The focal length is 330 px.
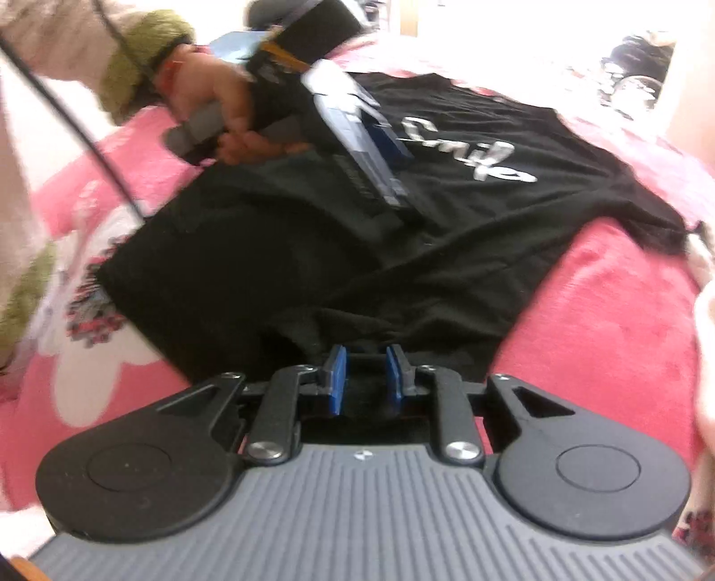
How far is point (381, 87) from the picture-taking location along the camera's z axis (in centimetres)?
46.4

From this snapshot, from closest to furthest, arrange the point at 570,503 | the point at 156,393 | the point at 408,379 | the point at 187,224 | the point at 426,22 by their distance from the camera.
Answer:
the point at 570,503, the point at 408,379, the point at 156,393, the point at 187,224, the point at 426,22

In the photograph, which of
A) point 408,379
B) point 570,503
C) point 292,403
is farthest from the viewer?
point 408,379

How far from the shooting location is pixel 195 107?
0.678 feet

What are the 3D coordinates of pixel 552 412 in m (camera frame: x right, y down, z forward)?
(0.047, 0.033, 0.069)

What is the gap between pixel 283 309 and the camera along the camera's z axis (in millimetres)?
220

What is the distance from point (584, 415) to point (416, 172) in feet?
0.955

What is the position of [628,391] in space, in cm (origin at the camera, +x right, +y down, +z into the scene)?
(20.1, 8.4, 18.4)

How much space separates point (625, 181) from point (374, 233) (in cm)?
36.4

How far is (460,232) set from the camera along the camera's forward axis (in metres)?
0.254

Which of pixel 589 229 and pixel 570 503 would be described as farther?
pixel 589 229

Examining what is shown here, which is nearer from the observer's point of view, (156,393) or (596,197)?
(156,393)

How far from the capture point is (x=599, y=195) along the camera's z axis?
303 mm

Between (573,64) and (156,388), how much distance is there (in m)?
2.587

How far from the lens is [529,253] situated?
0.832 ft

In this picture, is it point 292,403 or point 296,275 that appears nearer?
point 292,403

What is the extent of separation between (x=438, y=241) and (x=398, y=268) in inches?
1.81

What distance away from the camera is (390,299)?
0.733 ft

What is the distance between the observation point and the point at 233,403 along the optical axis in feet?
0.252

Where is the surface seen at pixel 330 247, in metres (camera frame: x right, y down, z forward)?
(-0.025, -0.026, 0.247)

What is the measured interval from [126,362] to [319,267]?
0.559 ft

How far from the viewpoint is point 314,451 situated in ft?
0.192

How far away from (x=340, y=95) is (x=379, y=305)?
150mm
